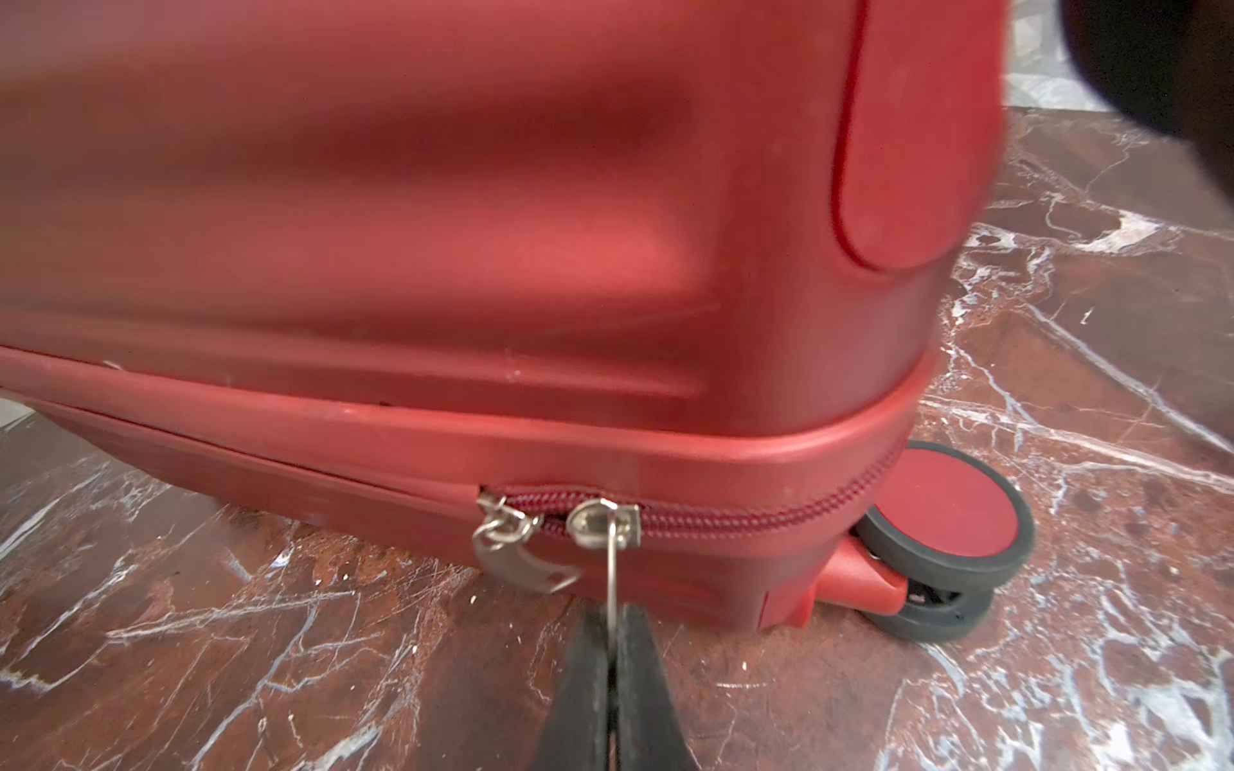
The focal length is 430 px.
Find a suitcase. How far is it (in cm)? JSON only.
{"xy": [418, 261], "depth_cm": 7.2}
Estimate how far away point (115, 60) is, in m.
0.069
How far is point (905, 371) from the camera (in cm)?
8.4
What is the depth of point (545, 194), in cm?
6.2
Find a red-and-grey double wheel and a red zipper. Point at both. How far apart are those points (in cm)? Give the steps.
Red-and-grey double wheel: at (948, 528), depth ≈ 14.8 cm
Red zipper: at (670, 520), depth ≈ 9.8 cm
Offset in the image plane ≈ 10.3 cm
Depth offset = 14.8 - 9.8 = 5.0 cm
Straight-line distance = √(offset in the image plane² + depth offset²) = √(10.3² + 5.0²) = 11.4 cm
